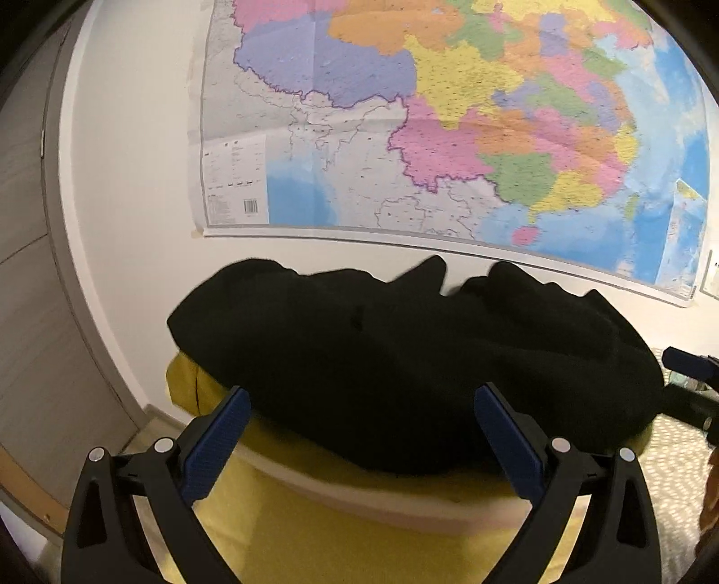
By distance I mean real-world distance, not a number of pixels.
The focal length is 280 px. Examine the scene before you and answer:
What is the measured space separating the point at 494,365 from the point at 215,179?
437 millimetres

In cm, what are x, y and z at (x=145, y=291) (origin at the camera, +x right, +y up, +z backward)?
(-51.9, 3.8, -51.8)

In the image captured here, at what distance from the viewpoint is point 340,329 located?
0.171m

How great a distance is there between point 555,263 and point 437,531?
1.147ft

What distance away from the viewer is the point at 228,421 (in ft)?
0.291

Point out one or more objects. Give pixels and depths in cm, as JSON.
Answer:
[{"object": "large coloured wall map", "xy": [449, 126], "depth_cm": 26.6}, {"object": "black garment", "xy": [404, 359], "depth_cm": 14.5}]

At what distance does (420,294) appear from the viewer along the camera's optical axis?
0.727ft

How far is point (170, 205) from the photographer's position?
0.391m

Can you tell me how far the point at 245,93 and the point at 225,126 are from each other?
2.33 inches

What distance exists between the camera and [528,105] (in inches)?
8.75

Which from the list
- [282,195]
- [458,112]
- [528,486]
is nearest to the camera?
[528,486]

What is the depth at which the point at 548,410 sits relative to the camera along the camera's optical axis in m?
0.111

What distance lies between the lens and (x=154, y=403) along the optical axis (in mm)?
873

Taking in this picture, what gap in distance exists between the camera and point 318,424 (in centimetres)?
14.6

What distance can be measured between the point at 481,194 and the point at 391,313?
223 mm

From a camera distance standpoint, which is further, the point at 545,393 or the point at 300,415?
the point at 300,415

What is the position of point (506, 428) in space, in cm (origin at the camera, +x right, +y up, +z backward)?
(5.3, -4.4, -8.3)

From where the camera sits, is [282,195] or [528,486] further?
[282,195]
